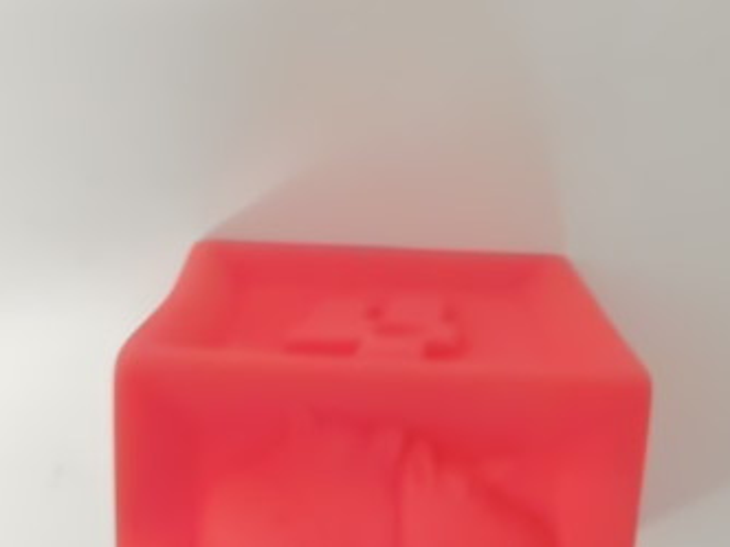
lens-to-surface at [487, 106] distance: 15 centimetres
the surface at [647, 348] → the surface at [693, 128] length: 3 centimetres
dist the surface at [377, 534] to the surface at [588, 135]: 7 centimetres
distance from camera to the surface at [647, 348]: 16 centimetres
